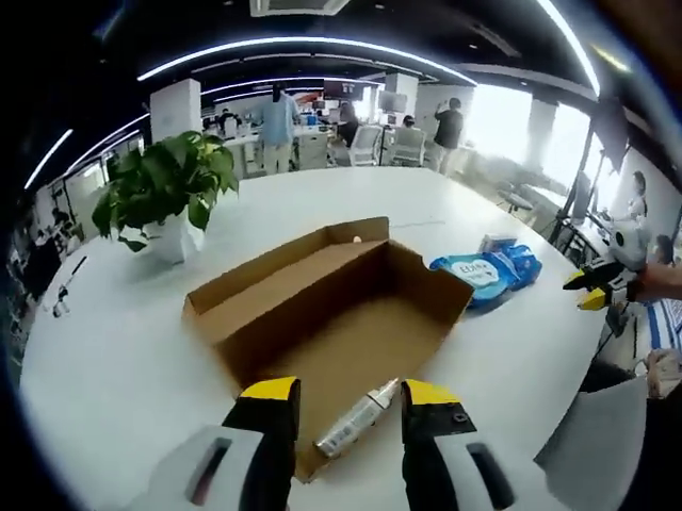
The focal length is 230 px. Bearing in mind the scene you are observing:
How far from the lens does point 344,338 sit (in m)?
0.308

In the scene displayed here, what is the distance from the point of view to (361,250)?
0.326 metres

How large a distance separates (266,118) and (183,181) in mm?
2291

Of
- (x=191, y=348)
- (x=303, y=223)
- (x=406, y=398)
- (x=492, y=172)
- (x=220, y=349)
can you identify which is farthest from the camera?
(x=492, y=172)

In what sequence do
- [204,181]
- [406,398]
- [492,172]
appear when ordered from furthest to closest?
[492,172] > [204,181] > [406,398]

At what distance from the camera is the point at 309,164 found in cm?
271.5

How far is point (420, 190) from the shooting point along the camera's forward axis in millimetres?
813

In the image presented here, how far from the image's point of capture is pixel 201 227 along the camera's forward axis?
1.127ft

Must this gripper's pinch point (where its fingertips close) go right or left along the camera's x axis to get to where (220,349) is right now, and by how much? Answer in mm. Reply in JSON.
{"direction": "left", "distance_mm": 133}

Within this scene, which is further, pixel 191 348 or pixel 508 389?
pixel 191 348

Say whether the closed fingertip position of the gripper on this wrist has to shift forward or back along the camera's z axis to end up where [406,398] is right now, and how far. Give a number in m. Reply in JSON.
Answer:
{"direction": "back", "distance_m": 0.036}

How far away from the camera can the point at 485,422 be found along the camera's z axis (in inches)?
8.28

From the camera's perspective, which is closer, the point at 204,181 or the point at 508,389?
the point at 508,389

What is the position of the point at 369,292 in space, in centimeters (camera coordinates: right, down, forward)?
(3.0, 2.4, 37.4)

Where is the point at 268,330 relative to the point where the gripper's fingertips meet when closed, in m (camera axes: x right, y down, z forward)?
(-0.093, 0.010, 0.116)

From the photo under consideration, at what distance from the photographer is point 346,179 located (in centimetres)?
84.7

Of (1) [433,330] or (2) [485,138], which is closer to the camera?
(1) [433,330]

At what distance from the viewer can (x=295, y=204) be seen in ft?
2.091

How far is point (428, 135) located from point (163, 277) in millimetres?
3601

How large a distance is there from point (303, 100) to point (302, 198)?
18.953 feet

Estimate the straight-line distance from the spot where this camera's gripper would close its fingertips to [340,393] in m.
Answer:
0.152

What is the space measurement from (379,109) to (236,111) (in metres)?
3.850

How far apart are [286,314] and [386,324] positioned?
152 mm

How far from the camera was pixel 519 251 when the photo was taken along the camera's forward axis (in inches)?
16.10

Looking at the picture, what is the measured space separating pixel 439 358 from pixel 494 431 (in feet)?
0.463

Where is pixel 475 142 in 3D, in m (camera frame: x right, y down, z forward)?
(2.692, -2.944, 3.663)

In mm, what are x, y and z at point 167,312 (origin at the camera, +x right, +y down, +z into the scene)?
(-342, 64, 312)
